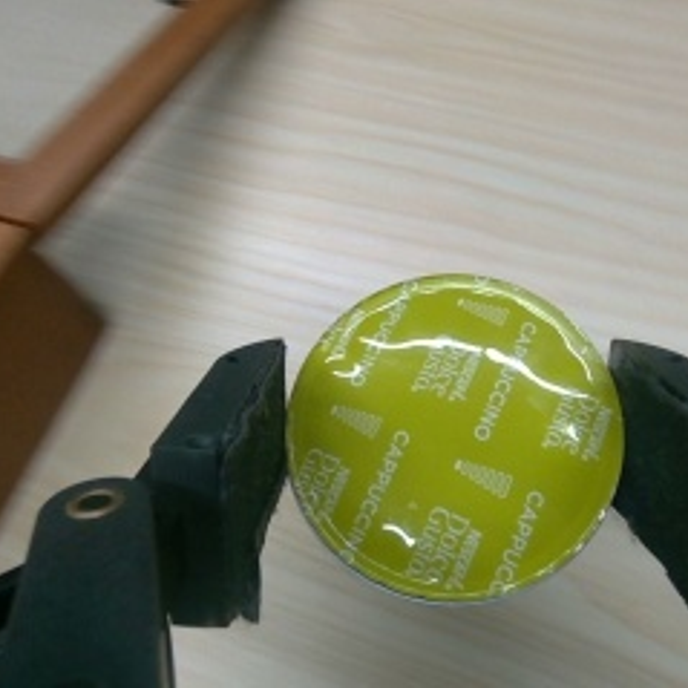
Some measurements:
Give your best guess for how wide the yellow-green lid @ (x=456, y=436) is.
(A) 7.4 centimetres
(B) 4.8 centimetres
B
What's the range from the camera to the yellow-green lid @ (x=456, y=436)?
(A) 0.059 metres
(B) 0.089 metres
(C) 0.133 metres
B
